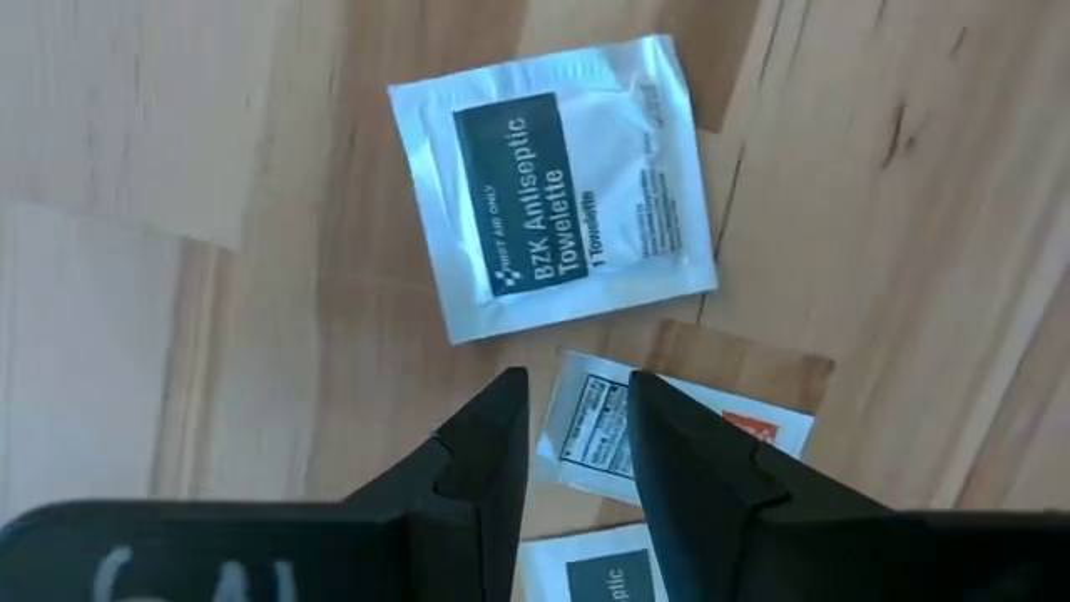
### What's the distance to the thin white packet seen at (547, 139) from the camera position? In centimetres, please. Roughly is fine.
11 centimetres

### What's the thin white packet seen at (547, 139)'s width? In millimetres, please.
58 millimetres

